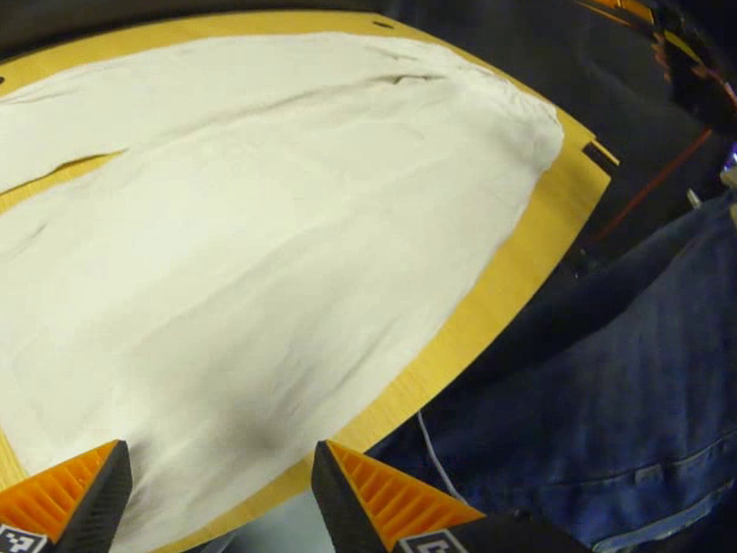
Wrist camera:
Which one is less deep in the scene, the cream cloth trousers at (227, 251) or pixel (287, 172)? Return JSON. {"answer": "cream cloth trousers at (227, 251)"}
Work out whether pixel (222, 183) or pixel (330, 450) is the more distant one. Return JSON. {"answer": "pixel (222, 183)"}
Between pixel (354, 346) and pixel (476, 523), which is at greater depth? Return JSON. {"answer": "pixel (354, 346)"}
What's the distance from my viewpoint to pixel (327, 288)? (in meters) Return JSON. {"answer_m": 0.211}
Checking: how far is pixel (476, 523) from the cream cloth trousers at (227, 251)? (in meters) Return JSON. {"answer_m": 0.191}
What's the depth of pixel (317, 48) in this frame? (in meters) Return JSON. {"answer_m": 0.451}
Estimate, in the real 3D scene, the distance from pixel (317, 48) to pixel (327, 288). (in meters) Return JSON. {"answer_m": 0.441}
